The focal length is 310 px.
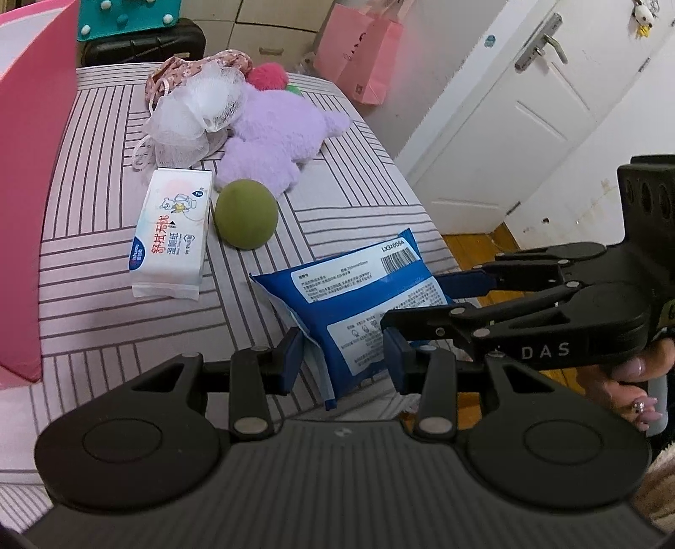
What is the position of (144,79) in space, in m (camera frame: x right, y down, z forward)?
(-0.215, -0.198, 0.252)

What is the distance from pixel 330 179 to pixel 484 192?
3.755 ft

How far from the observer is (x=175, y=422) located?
0.06 metres

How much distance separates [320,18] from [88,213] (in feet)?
3.94

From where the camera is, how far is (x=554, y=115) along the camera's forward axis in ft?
2.87

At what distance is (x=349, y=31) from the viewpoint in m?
0.79

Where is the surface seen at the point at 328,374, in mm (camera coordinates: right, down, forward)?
(-6, 58, 154)

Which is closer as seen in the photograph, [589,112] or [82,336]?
[82,336]

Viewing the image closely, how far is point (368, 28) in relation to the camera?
737 millimetres

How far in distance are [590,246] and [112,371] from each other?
298 mm

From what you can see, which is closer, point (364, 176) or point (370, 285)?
point (370, 285)

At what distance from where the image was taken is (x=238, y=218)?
0.578 feet

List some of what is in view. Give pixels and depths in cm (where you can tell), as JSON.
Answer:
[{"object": "white door", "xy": [527, 126], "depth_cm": 89.6}, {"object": "blue wipes pack", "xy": [359, 295], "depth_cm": 18.0}, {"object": "white tissue pack", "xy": [168, 236], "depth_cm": 15.6}, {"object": "green ball", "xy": [246, 214], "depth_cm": 17.7}, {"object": "white mesh puff", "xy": [198, 113]}, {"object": "purple plush", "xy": [274, 139], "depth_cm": 21.7}]

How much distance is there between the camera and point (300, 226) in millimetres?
231

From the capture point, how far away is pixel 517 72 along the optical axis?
0.66 m

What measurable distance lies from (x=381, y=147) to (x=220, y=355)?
292mm

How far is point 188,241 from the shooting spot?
160mm

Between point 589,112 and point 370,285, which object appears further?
point 589,112
